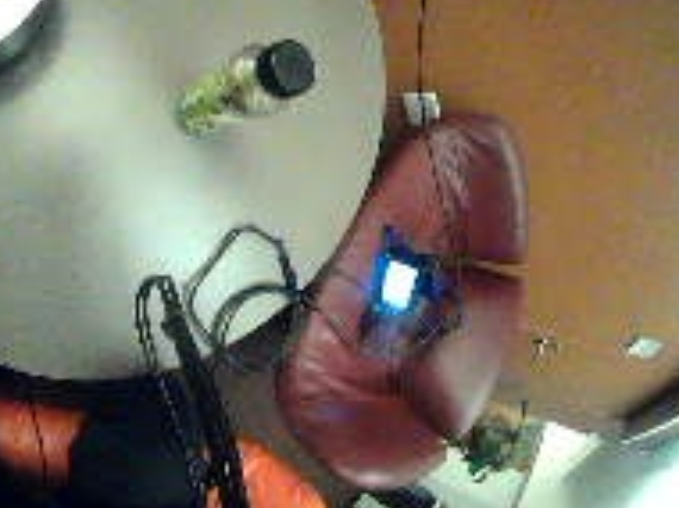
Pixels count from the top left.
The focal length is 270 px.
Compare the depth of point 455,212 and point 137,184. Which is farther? Point 455,212
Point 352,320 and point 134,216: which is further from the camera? Point 352,320
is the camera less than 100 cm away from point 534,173 Yes
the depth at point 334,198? 46.8 cm
